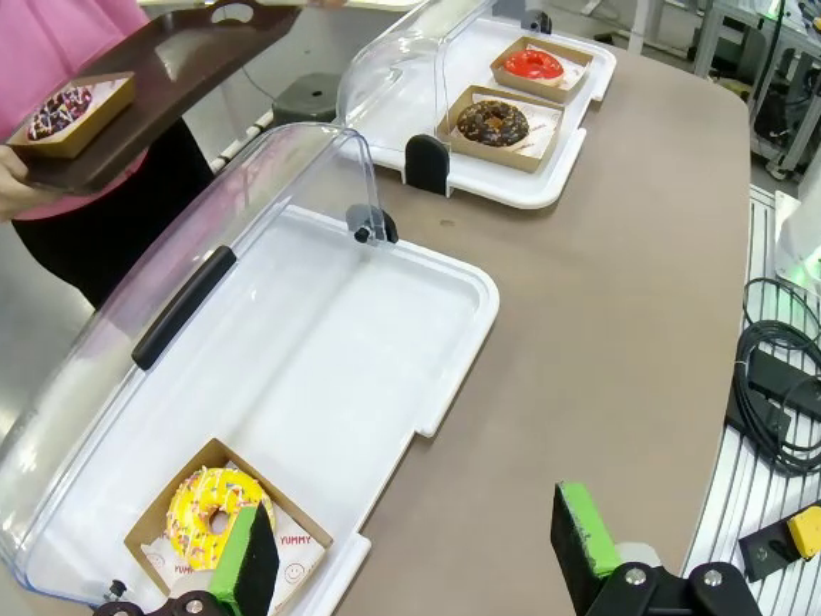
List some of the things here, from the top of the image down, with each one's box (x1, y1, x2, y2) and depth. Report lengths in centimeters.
clear plastic cover: [337, 0, 495, 151]; 53.1 cm
white display tray: [354, 18, 616, 209]; 54.9 cm
cardboard box: [491, 37, 593, 104]; 66.6 cm
red donut: [505, 48, 563, 80]; 68.5 cm
cardboard box: [437, 85, 563, 172]; 58.8 cm
chocolate donut: [457, 100, 529, 147]; 61.5 cm
cardboard box: [124, 438, 333, 595]; 39.4 cm
yellow donut: [166, 467, 275, 570]; 39.4 cm

